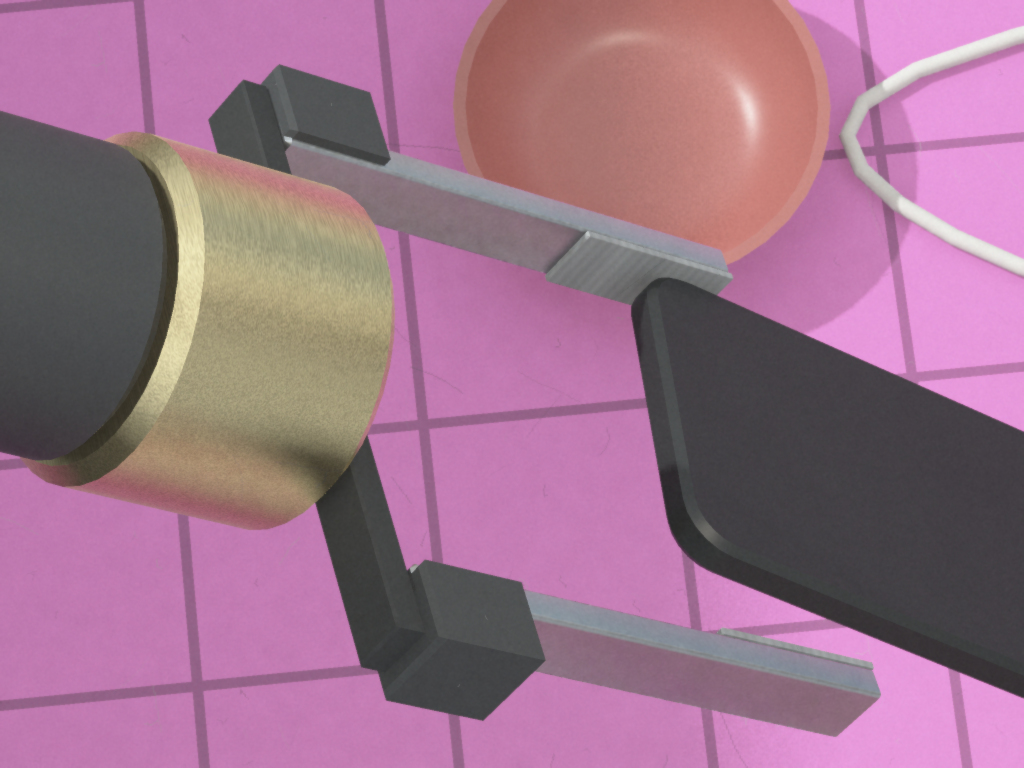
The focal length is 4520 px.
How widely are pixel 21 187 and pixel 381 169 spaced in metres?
0.115

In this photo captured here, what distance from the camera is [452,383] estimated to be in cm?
108.4

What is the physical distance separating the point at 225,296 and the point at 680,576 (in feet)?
1.185

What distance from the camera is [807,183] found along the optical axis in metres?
1.077

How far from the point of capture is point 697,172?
1.098 metres

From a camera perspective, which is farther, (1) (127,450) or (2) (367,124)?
(2) (367,124)

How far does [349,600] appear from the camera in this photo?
0.742 m

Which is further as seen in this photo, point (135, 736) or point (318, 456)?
point (135, 736)

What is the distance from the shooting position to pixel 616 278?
33.38 inches

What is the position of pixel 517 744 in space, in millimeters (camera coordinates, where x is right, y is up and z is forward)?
(1, -84, 1056)

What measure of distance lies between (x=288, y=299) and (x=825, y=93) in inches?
14.76

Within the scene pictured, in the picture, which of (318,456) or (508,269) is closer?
(318,456)

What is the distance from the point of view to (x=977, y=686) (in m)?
1.062

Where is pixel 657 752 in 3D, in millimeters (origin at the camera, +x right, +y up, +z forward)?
(34, -86, 1056)

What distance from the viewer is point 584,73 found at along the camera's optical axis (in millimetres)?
1107

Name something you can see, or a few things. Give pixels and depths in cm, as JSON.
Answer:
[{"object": "bowl", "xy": [649, 111], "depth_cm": 110.3}]

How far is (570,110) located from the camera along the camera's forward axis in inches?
43.44

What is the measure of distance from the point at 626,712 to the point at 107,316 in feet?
1.203
